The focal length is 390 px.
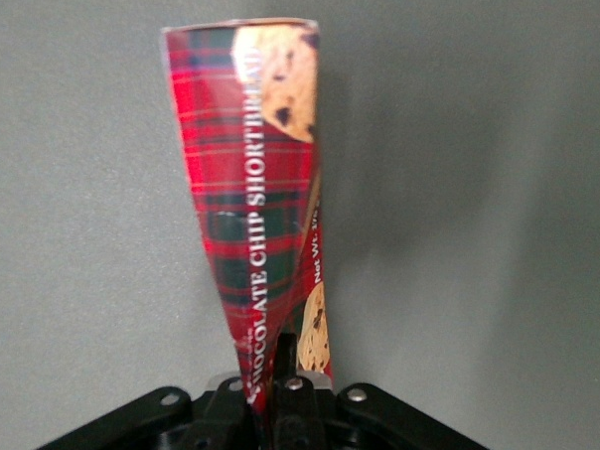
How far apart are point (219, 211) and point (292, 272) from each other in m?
0.025

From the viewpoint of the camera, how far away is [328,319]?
0.666 ft

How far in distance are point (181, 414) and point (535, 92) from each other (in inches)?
8.09

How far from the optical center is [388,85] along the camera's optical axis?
181 mm

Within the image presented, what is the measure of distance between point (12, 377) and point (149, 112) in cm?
15.1

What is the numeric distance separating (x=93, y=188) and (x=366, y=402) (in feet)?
0.494

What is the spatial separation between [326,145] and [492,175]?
0.086 meters

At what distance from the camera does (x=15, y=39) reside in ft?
0.534

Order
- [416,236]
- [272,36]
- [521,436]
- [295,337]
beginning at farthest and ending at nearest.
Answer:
1. [521,436]
2. [416,236]
3. [295,337]
4. [272,36]

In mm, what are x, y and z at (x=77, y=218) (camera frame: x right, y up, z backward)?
(-104, 3, -180)

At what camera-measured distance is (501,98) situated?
0.186 m

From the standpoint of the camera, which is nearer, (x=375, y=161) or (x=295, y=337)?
(x=295, y=337)

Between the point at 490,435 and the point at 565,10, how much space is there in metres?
0.232

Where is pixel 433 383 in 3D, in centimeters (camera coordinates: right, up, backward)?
(7.6, -9.0, -21.7)

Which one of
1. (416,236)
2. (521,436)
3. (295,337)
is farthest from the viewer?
(521,436)

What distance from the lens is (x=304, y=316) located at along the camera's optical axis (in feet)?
0.499

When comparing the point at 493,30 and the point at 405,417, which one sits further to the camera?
the point at 493,30

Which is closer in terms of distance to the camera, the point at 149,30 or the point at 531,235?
the point at 149,30

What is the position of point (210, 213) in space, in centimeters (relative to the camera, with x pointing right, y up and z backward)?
(-2.1, 0.3, -9.1)

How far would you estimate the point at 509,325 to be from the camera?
0.214m

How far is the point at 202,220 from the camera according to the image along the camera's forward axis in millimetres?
93

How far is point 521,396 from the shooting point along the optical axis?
22.4cm

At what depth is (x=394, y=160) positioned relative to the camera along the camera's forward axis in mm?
188
